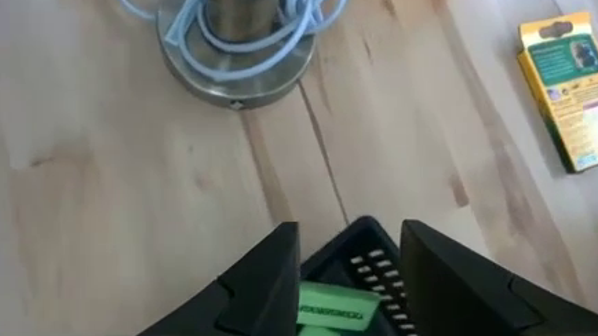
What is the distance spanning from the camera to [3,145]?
0.26 metres

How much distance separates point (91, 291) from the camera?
9.73 inches

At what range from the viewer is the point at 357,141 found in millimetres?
295

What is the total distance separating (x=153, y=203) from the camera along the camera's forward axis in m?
0.26

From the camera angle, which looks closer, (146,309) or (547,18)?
(146,309)

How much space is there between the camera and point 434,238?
0.09 meters

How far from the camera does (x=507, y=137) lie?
1.041 ft

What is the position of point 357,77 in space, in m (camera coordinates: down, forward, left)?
(-0.062, 0.306, -0.040)

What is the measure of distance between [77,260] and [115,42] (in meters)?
0.13

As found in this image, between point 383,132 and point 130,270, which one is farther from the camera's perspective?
point 383,132

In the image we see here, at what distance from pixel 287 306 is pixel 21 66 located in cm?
25.9

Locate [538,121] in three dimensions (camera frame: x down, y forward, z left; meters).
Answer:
(-0.034, 0.325, -0.177)

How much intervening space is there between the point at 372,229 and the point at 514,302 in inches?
6.32

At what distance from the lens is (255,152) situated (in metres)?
0.28

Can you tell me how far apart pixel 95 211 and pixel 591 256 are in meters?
0.33

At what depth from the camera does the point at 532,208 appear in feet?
1.01

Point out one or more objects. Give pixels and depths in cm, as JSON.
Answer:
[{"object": "black basket", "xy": [376, 267], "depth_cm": 24.4}]

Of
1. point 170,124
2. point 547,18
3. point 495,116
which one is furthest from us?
point 547,18
